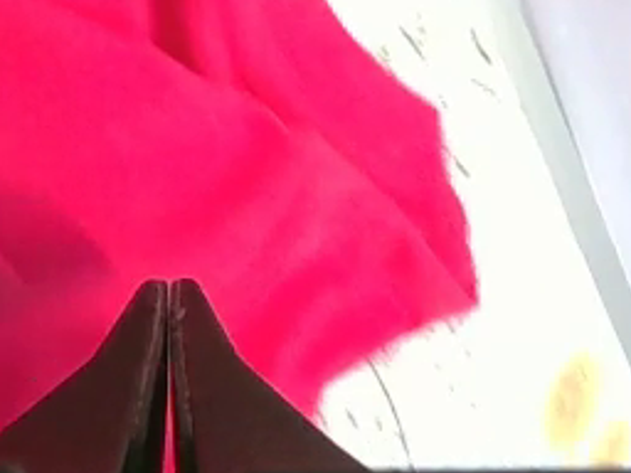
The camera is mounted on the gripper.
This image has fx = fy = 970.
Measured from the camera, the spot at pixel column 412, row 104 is 9.5 inches away.
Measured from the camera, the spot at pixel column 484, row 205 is 10.8 inches away.
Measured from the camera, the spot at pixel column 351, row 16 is 8.7 inches away.
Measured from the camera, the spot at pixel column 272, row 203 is 8.0 inches away.
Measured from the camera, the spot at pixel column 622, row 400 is 14.2 inches away.
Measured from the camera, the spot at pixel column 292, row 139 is 8.0 inches away.
